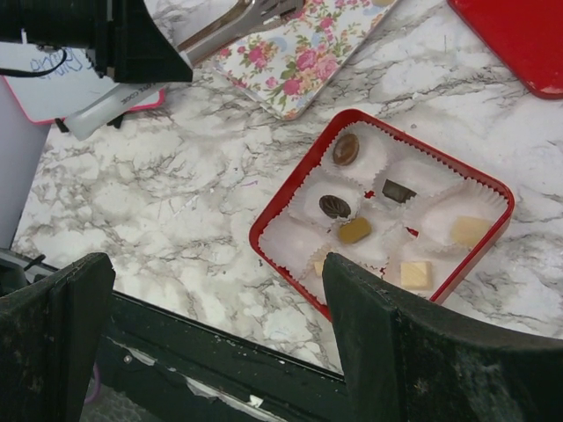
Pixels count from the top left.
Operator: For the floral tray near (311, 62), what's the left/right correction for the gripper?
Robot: right: 114mm
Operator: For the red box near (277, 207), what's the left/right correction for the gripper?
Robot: right: 60mm
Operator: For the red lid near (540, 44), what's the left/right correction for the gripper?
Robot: right: 304mm
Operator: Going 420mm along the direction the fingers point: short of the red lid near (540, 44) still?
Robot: nope
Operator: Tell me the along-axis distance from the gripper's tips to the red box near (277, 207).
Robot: 201mm
